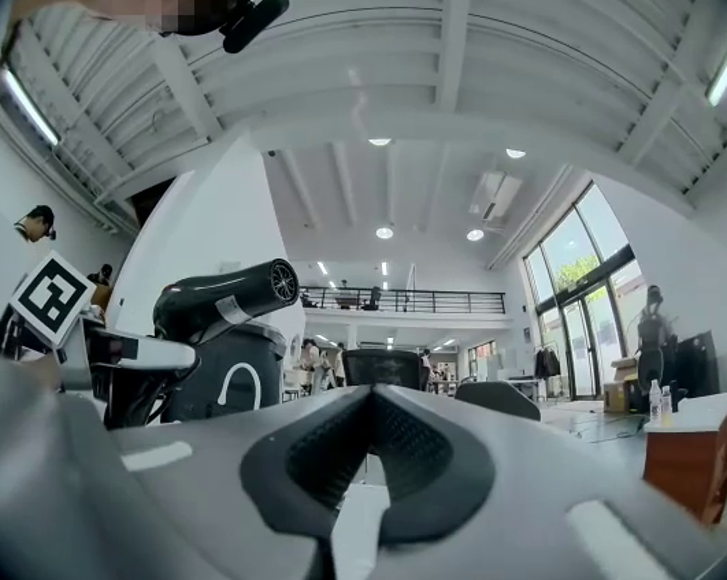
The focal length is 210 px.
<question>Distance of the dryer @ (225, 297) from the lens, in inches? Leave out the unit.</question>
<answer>6.6</answer>
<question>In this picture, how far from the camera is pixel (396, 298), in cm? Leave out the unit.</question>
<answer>669.6</answer>
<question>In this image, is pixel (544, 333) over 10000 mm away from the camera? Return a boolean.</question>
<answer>false</answer>
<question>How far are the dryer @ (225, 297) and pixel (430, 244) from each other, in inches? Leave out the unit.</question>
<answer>298.9</answer>
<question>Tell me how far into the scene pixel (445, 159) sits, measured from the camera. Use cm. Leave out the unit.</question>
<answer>439.8</answer>
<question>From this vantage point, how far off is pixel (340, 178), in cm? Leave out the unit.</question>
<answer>552.3</answer>
